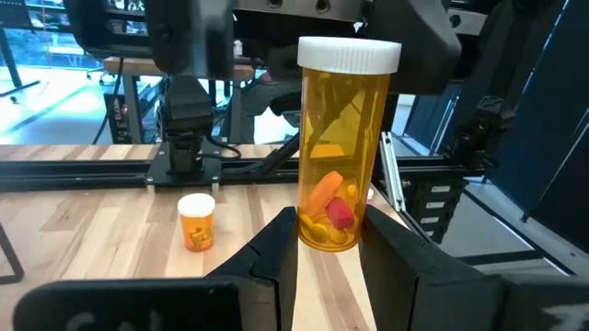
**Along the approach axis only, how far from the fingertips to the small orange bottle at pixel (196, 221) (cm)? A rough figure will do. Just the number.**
23

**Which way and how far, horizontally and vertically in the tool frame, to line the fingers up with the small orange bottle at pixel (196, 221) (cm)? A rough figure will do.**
left: 14 / down: 14

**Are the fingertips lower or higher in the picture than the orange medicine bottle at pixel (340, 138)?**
Lower

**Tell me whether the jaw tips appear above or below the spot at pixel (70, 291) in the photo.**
Above

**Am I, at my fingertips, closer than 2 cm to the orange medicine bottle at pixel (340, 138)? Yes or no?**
No

